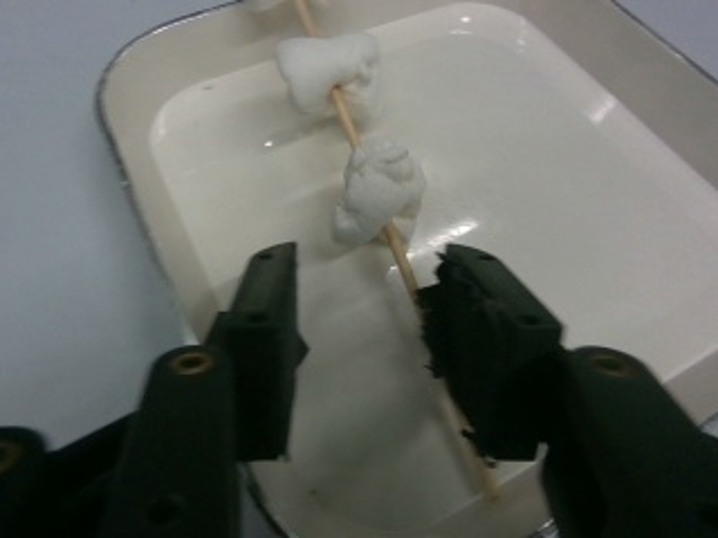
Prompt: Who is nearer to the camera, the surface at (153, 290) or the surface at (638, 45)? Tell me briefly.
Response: The surface at (153, 290) sits closer.

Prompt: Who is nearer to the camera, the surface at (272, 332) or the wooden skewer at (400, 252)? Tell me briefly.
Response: The surface at (272, 332) sits closer.

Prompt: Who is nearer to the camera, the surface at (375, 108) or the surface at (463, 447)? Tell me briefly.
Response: The surface at (463, 447) sits closer.

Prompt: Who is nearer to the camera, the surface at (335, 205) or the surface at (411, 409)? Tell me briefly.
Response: The surface at (411, 409) sits closer.

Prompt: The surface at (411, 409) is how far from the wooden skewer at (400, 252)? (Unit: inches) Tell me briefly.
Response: It comes to 1.3 inches.

